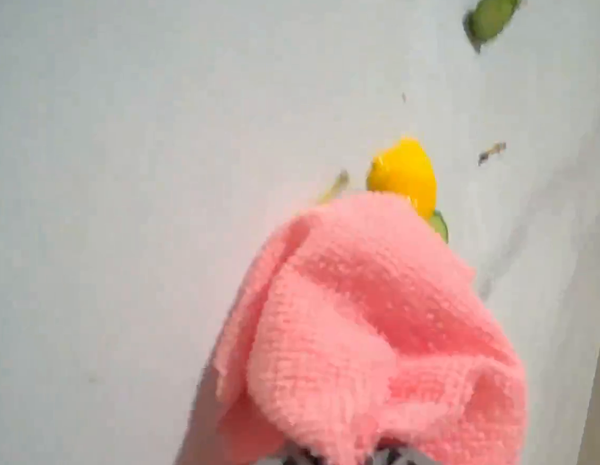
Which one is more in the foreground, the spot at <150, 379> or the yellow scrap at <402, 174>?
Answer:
spot at <150, 379>
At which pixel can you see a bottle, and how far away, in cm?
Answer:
No bottle visible.
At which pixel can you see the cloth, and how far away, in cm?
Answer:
<372, 333>, 12.1 centimetres
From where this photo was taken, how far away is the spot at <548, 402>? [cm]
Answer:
44.1
